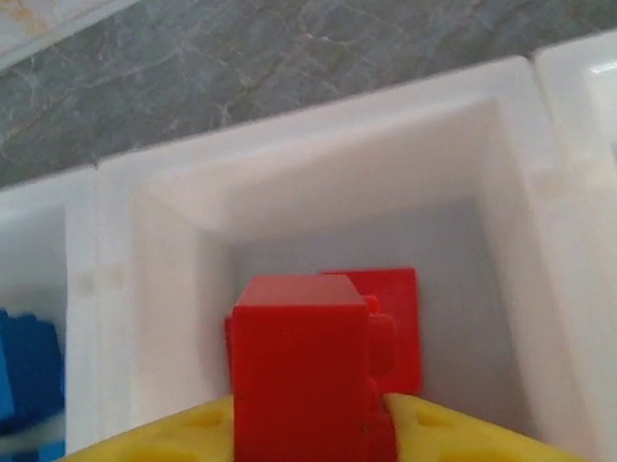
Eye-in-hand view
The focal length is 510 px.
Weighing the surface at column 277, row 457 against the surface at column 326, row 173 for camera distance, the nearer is the surface at column 277, row 457.
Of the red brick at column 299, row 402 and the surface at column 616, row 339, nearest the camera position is the red brick at column 299, row 402.
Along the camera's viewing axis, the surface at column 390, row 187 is 166 millimeters out.
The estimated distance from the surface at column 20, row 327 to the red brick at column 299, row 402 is 174 millimeters.
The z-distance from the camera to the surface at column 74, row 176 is 150 millimeters.
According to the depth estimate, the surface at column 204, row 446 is 71 millimeters from the camera.
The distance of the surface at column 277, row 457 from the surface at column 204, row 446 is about 10 millimeters.
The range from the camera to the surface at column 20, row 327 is 204 millimeters.
